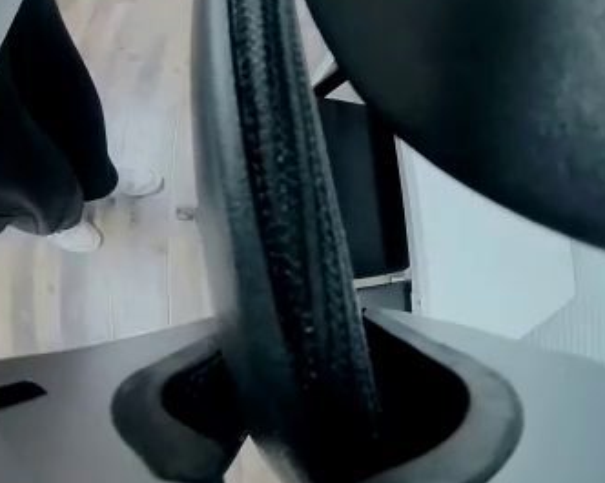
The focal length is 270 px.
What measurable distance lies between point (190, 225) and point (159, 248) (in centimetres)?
13.6

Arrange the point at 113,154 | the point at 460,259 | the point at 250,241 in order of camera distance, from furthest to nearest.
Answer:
the point at 113,154 → the point at 460,259 → the point at 250,241

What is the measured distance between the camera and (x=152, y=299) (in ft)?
2.976

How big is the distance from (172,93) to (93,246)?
637 mm

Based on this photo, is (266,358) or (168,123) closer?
(266,358)

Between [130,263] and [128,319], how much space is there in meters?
0.189

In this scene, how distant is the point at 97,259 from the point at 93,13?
104.5 cm

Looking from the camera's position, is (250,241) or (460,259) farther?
(460,259)

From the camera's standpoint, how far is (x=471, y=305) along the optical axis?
423 mm

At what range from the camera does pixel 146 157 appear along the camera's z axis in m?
0.911

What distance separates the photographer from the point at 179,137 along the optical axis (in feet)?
3.120

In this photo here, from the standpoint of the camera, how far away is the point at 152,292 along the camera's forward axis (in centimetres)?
90.9

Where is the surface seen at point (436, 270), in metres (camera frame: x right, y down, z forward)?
(0.206, 0.052, 0.407)

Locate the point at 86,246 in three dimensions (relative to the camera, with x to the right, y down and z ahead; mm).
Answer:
(-733, 52, 835)

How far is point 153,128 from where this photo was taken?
916mm

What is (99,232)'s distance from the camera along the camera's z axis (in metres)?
0.855

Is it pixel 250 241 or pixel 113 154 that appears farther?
pixel 113 154

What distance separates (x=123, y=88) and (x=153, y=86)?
0.407ft

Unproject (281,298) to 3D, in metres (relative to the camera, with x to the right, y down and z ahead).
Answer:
(-0.005, 0.013, 0.063)

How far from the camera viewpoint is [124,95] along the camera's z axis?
0.869 meters

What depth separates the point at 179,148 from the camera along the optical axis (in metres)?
0.952

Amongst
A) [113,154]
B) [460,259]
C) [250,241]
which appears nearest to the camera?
[250,241]

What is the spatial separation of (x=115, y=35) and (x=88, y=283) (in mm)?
982
